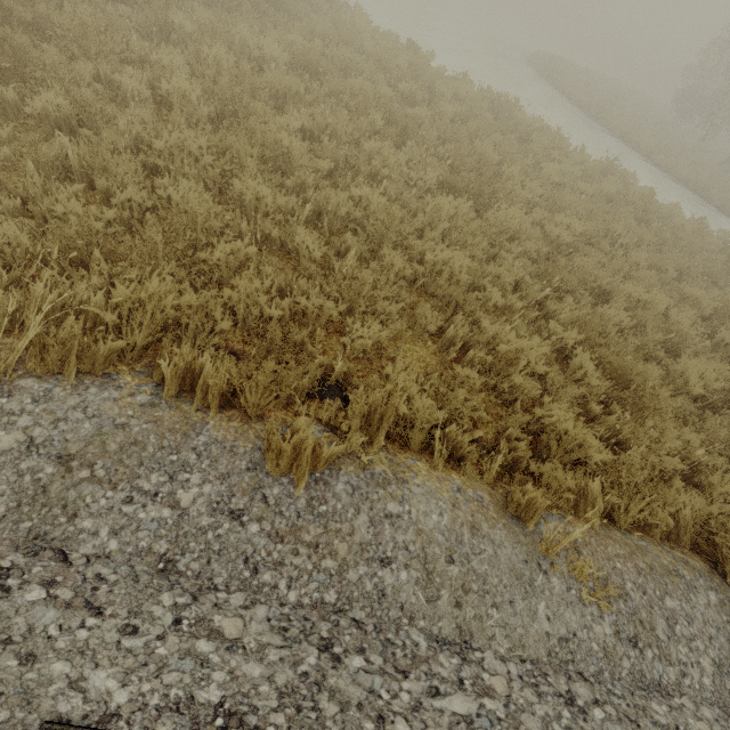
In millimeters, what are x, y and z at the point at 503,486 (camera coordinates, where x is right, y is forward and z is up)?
(1336, 3518, -1171)

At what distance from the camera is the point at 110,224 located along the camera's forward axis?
373 cm

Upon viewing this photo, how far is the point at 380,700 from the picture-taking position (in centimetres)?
185

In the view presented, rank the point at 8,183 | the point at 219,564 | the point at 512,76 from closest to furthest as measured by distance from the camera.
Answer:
the point at 219,564 → the point at 8,183 → the point at 512,76

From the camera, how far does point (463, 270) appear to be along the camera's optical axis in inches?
189

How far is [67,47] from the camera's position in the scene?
4.92 metres

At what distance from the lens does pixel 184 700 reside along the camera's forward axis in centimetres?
160

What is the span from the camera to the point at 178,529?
2.07 meters

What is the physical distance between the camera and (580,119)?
1908 centimetres

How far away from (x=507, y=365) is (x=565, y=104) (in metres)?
23.1

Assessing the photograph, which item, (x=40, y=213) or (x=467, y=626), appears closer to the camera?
(x=467, y=626)

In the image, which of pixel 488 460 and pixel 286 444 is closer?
pixel 286 444

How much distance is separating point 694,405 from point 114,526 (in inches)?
306

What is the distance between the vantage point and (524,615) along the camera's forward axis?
249cm

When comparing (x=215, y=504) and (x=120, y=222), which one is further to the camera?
(x=120, y=222)

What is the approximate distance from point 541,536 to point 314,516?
6.25ft

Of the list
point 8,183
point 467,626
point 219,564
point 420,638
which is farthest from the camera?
point 8,183

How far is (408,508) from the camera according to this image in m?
2.67

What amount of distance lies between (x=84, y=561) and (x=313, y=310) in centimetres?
260

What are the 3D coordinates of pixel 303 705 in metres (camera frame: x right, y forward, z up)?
(-0.29, 1.73, -1.62)

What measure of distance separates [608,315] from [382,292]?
15.3 ft

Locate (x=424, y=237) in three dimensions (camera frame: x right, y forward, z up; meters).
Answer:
(0.90, 5.50, 1.92)

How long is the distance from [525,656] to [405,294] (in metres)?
3.65
